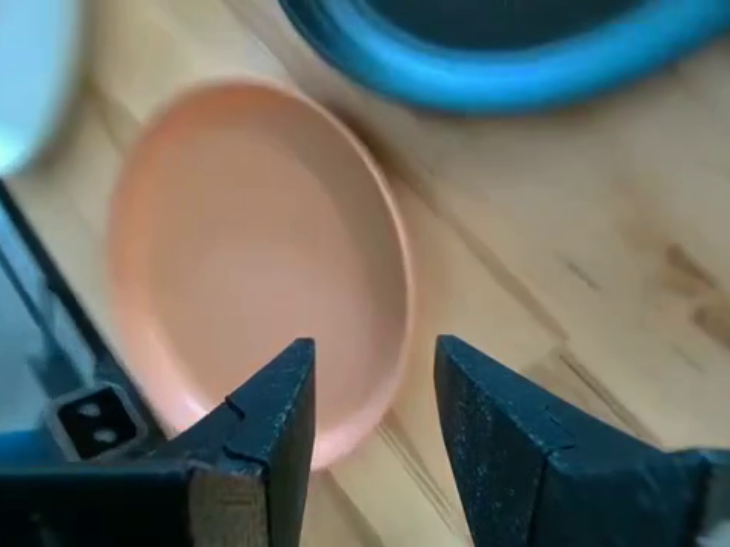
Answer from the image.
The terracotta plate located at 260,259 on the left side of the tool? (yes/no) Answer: yes
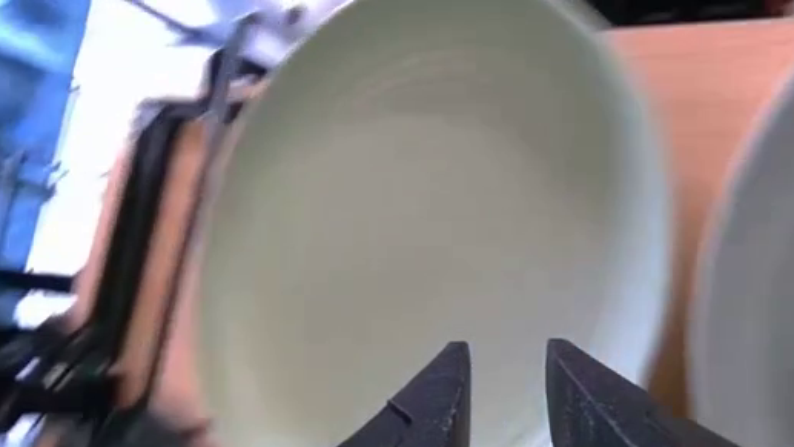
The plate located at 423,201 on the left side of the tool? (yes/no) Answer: yes
